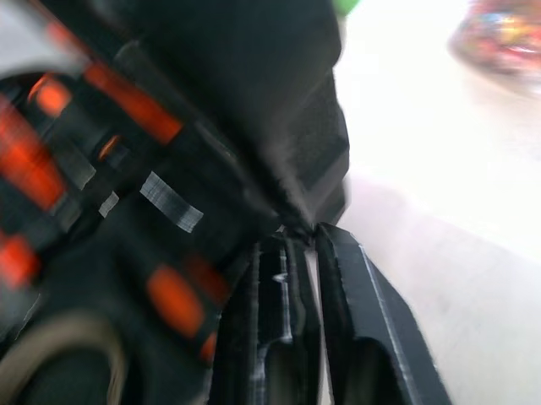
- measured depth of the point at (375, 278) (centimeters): 7.0
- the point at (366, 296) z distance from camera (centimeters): 6.5
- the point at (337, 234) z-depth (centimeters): 7.9
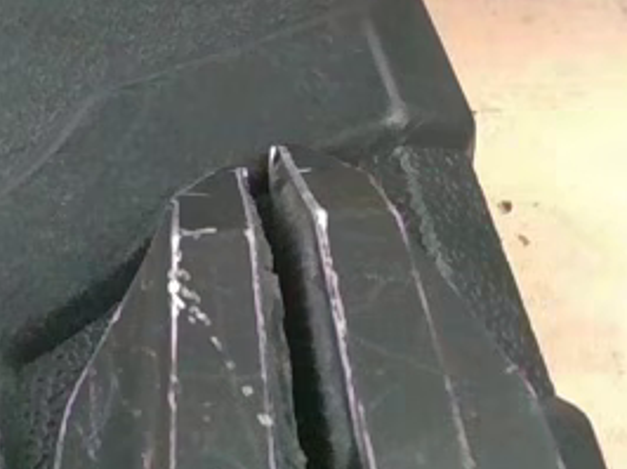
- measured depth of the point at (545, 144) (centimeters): 16.2
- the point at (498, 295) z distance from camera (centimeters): 10.2
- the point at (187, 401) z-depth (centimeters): 6.1
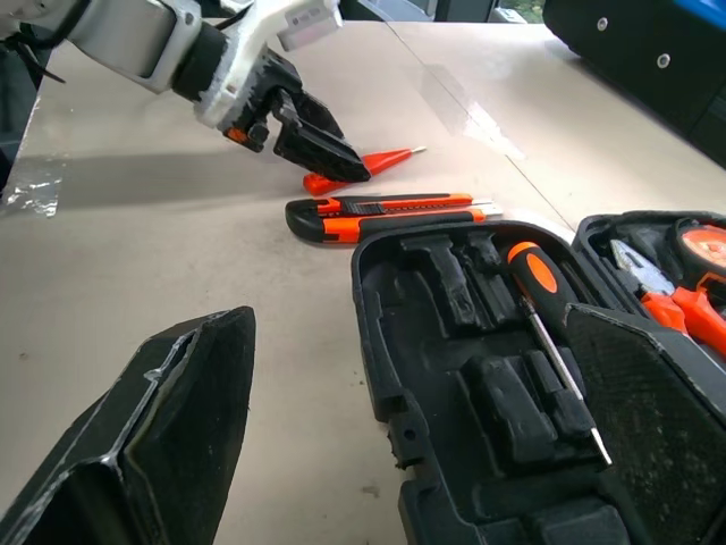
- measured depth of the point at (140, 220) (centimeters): 29.1
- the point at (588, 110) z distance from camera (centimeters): 45.8
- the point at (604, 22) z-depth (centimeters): 47.1
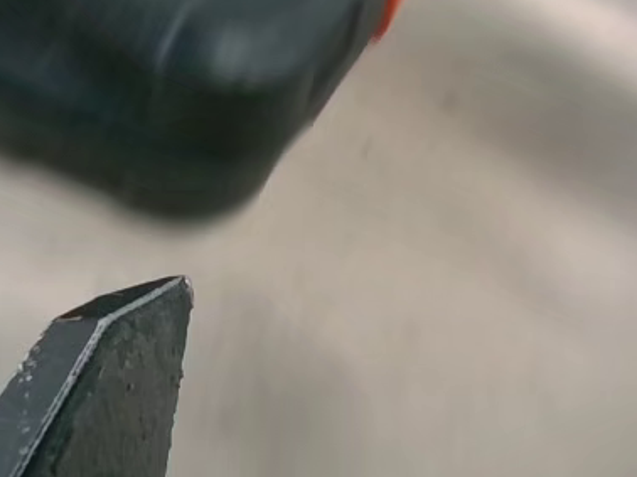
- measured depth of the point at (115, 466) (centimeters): 7.3
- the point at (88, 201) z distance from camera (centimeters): 17.6
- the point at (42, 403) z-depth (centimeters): 6.4
